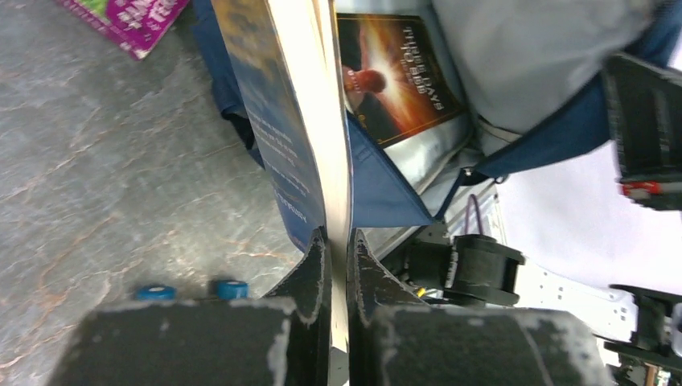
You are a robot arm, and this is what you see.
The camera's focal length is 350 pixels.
[INFO] closer to viewer the spot at [230, 240] vs the spot at [2, 200]: The spot at [2, 200]
[INFO] closer to viewer the spot at [52, 239] vs the spot at [228, 270]: The spot at [52, 239]
[INFO] closer to viewer the spot at [50, 334] vs the spot at [572, 204]: The spot at [50, 334]
